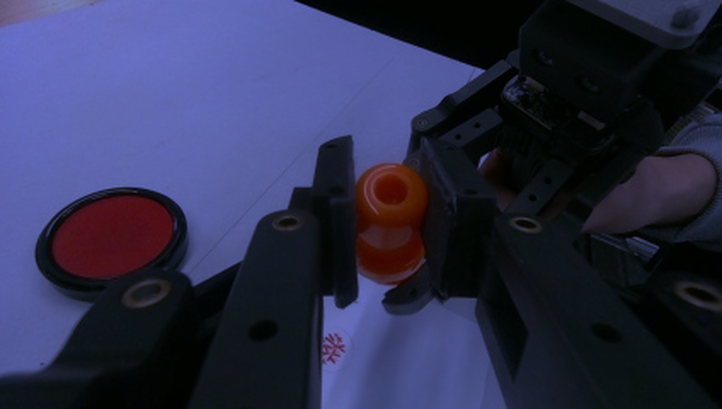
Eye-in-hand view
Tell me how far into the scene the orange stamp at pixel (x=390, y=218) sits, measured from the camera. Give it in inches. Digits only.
4.0
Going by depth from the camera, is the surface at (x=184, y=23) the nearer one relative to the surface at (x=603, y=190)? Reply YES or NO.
NO.
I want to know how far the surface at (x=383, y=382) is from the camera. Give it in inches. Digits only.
7.2
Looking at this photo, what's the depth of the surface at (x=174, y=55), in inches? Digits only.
13.7
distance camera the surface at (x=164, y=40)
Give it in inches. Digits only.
14.3
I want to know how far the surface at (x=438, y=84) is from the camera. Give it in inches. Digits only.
16.4
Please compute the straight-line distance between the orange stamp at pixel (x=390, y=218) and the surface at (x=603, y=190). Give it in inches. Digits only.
3.5
